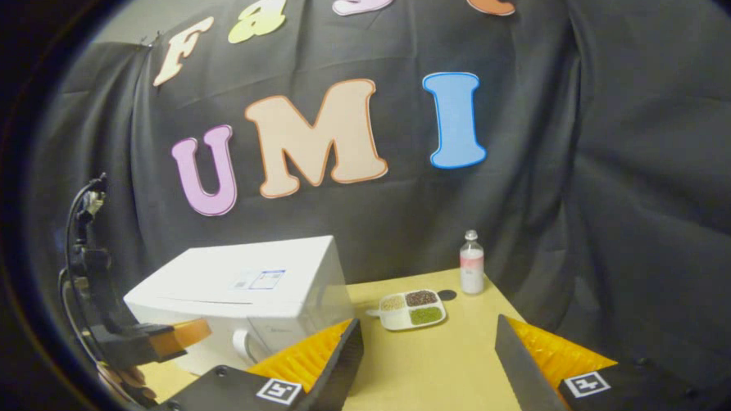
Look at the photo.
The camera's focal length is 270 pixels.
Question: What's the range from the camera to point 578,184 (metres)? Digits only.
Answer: 0.597

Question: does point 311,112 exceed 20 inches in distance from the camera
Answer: Yes.

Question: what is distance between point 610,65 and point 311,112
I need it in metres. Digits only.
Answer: 0.873

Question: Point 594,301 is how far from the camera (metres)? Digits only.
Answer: 0.554

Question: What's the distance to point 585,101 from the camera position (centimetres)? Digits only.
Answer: 52.7

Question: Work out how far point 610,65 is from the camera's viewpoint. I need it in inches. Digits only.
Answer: 15.0

